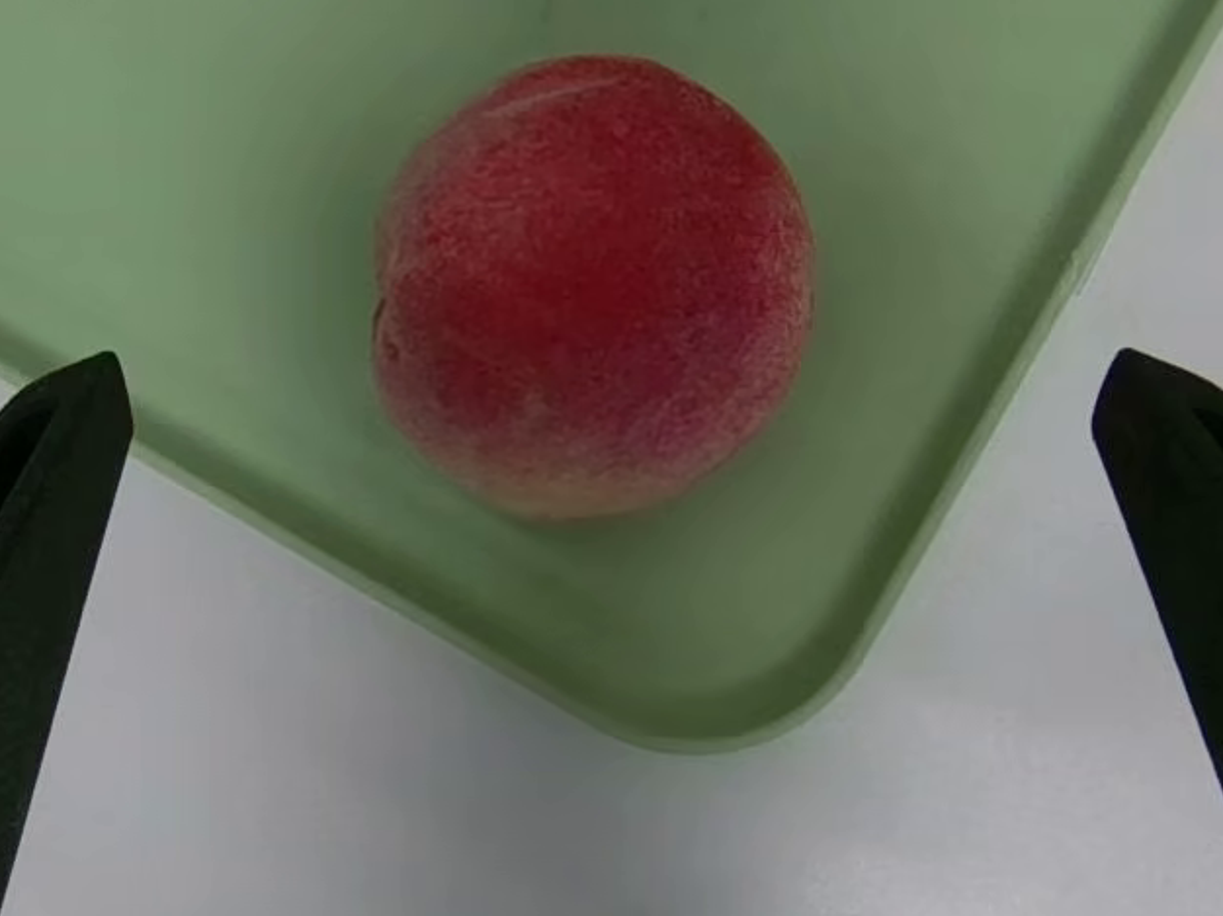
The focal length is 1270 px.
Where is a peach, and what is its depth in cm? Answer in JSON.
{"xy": [596, 282], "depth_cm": 17.0}
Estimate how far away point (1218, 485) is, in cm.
9.7
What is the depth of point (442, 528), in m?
0.25
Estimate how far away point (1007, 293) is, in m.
0.23
